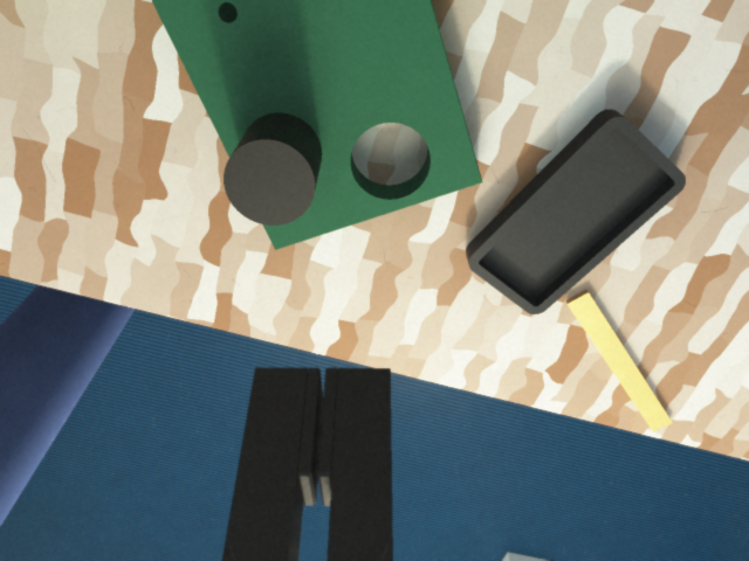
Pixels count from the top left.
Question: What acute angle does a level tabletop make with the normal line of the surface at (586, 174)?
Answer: Approximately 90°.

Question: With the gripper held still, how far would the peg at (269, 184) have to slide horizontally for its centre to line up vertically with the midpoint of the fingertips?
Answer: Approximately 3 centimeters.

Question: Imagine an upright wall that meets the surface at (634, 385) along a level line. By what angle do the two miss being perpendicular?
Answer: Approximately 0°.

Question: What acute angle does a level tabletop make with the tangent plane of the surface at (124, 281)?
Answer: Approximately 0°.

